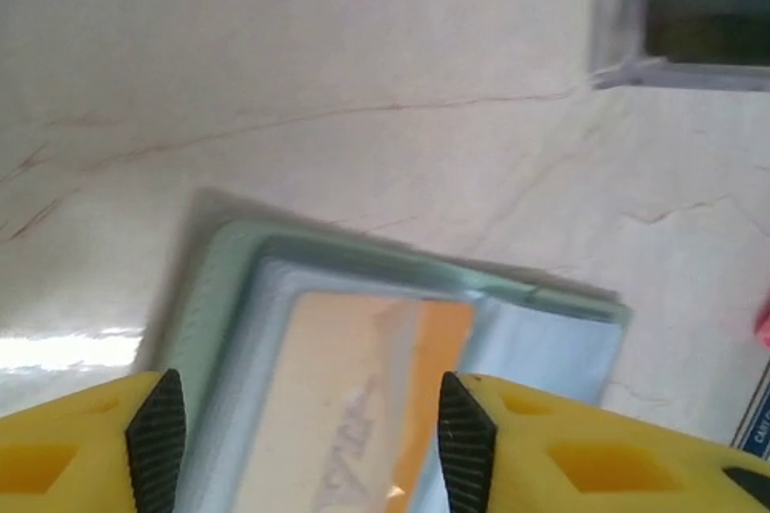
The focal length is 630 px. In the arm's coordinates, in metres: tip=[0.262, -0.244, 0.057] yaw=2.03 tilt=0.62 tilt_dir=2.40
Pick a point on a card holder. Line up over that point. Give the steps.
Card holder: at (223, 263)
Spot straight below the gripper: (202, 307)
Error right in the image: about 0.005 m
Error up in the image: about 0.009 m
Image right, in the arm's axes = (cos(yaw), sin(yaw)) = (cos(2.03), sin(2.03)) = (-0.443, 0.896)
Image up, in the arm's axes = (-sin(yaw), cos(yaw)) = (-0.896, -0.443)
Move = error right * image right + error up * image up = 0.005 * (-0.443, 0.896) + 0.009 * (-0.896, -0.443) = (-0.010, 0.000) m
Target = tip + move = (0.262, -0.244) + (-0.010, 0.000) = (0.252, -0.244) m
Length of the move = sqrt((-0.010)^2 + 0.000^2) = 0.010 m
Already lined up (within 0.02 m)? 0.010 < 0.02, so yes
